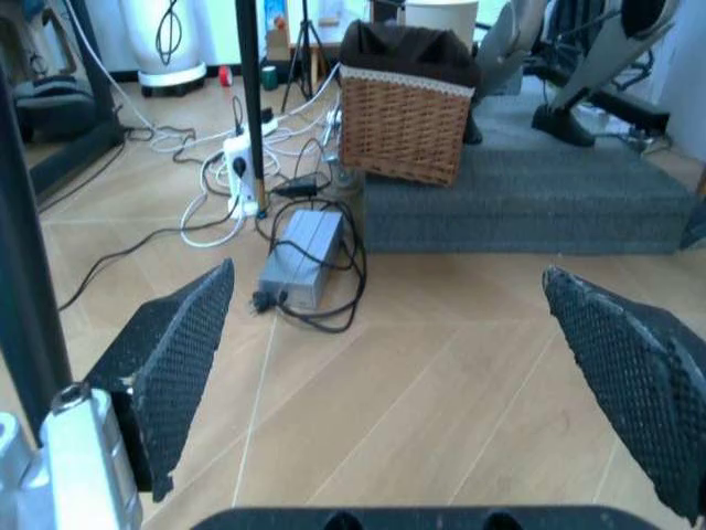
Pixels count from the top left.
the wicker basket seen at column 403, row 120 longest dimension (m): 0.29
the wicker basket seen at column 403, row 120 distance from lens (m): 0.84
